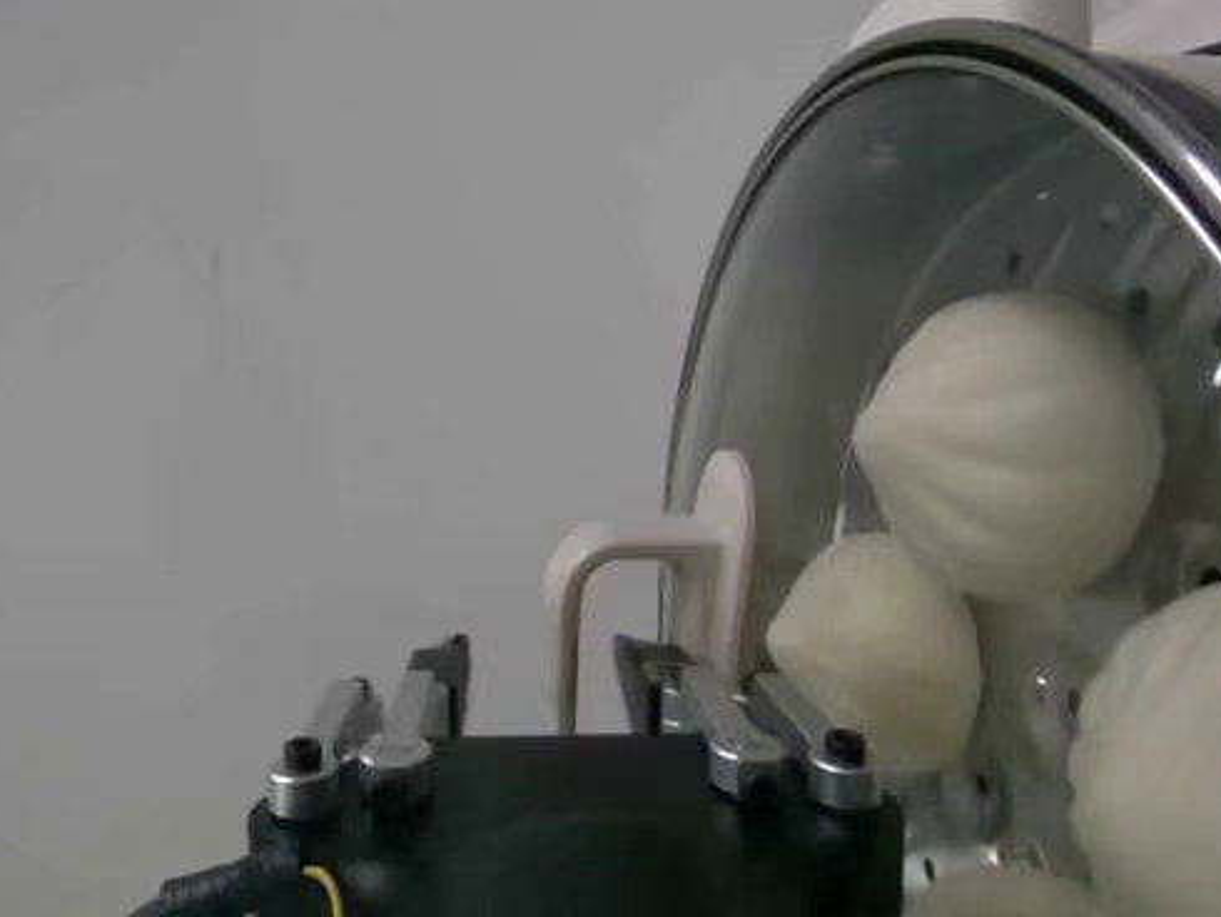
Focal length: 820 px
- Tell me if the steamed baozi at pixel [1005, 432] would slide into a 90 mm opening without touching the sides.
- Yes
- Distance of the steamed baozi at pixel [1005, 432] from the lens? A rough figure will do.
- Estimated at 0.18 m.
